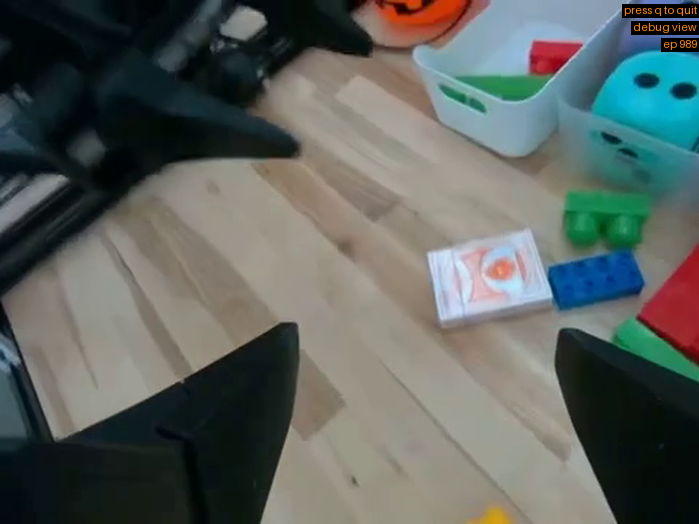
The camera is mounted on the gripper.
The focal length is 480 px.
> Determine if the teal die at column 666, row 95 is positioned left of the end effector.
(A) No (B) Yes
A
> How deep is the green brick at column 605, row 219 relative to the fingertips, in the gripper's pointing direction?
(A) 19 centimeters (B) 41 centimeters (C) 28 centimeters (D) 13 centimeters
C
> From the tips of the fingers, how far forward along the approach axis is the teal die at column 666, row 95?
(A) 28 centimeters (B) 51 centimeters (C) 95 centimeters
A
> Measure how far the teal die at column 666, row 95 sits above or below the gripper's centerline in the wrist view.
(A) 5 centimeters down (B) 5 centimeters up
B
